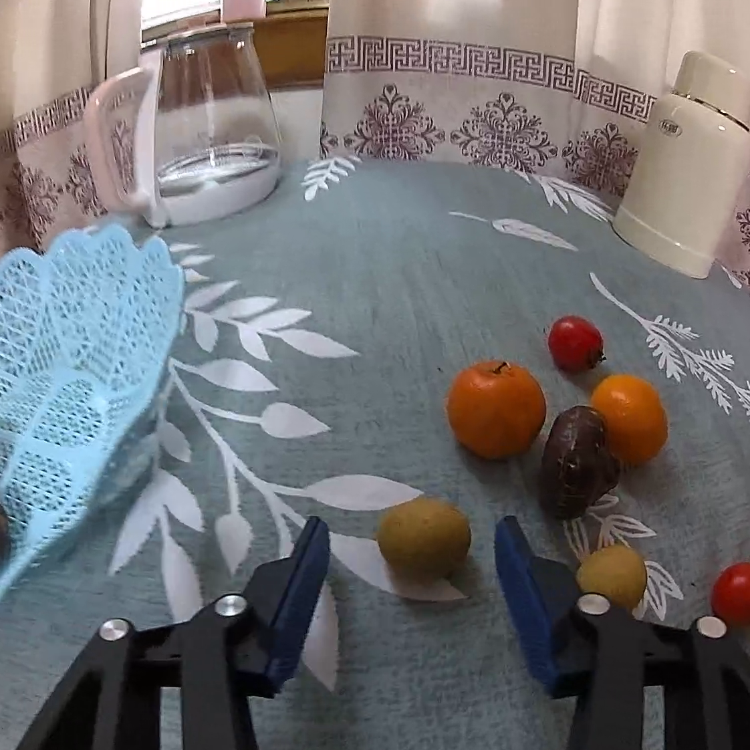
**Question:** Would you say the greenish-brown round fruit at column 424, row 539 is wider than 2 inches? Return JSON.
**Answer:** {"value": false}

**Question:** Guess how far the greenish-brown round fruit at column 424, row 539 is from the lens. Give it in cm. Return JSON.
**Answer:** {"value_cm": 11.9}

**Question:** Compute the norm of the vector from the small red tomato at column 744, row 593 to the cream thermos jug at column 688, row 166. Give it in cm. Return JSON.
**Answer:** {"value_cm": 37.3}

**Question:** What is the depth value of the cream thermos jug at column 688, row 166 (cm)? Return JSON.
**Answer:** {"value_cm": 26.6}

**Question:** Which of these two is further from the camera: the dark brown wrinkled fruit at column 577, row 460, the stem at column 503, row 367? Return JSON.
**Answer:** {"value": "stem"}

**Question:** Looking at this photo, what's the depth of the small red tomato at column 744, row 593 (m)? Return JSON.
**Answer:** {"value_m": 0.108}

